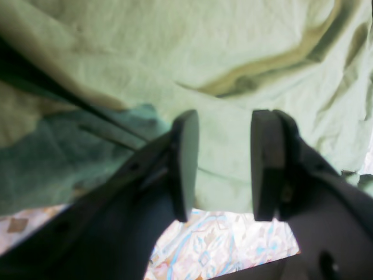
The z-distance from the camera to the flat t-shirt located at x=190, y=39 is 7.4 inches.
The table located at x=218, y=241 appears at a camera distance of 10.2 inches.
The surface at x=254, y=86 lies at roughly 9.0 inches from the camera.
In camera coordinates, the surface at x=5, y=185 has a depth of 5.4 inches.
